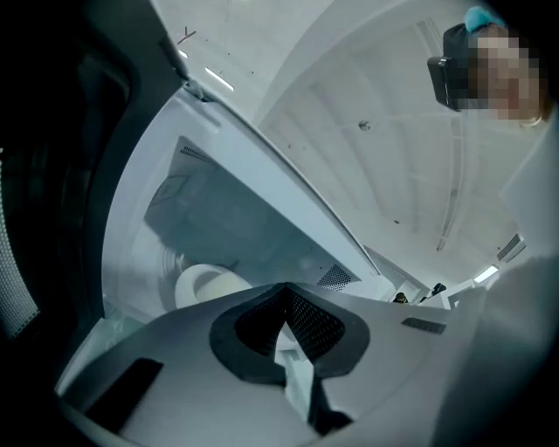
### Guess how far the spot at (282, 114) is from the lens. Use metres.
3.44

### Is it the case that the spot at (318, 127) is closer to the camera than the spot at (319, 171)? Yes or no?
yes

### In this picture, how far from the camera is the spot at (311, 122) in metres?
3.14

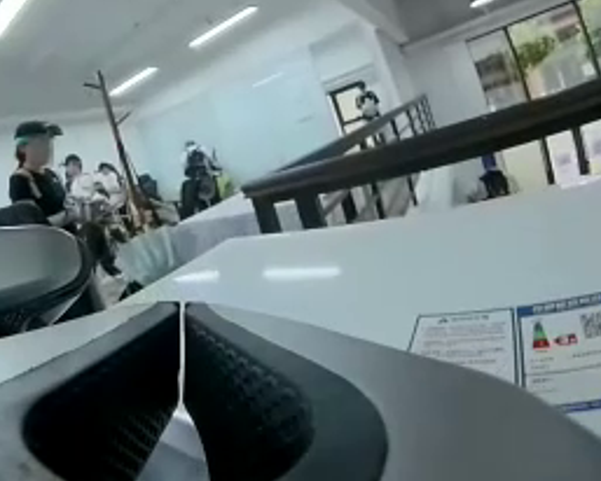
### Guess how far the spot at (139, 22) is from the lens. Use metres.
3.90

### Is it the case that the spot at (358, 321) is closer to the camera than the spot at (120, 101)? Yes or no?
yes

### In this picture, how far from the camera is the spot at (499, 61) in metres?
5.14

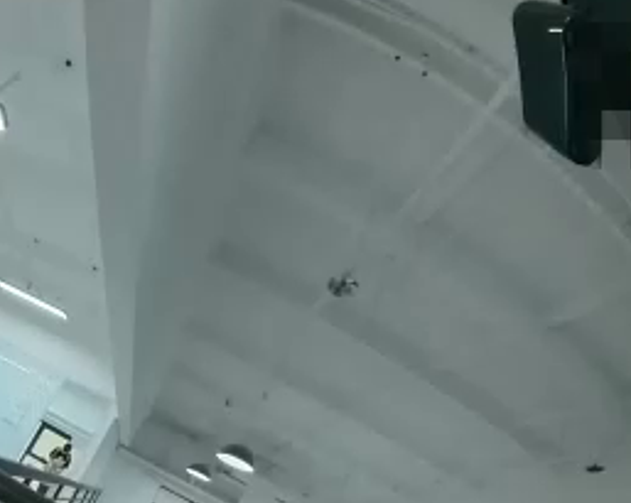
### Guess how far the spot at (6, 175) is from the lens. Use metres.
3.30

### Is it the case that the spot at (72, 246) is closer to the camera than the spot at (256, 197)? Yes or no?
no

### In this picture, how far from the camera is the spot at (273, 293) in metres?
3.92

